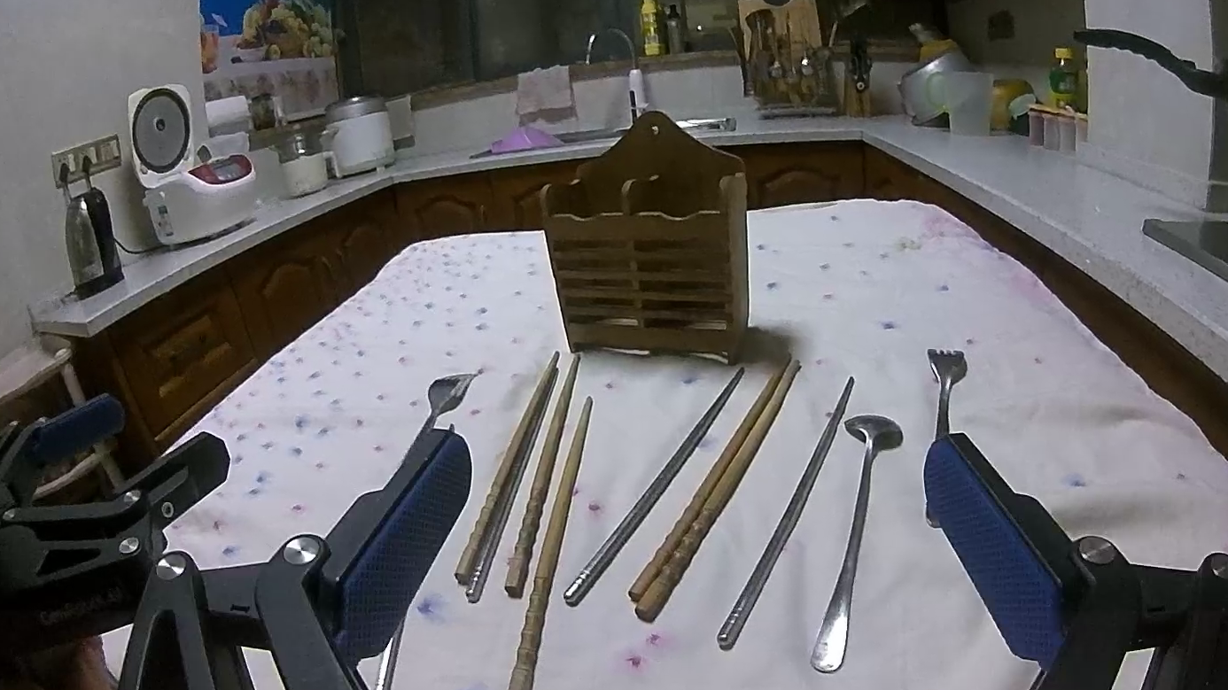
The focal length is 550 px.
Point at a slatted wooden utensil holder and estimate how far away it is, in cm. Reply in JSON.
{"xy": [646, 234], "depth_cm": 39.0}
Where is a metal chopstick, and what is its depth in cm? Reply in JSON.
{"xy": [744, 606], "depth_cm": 20.5}
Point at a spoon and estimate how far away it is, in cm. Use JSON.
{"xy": [882, 434], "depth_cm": 30.5}
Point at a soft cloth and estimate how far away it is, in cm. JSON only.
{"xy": [542, 90], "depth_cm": 191.4}
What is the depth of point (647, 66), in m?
1.863
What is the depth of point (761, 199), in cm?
147.4
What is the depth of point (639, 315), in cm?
41.6
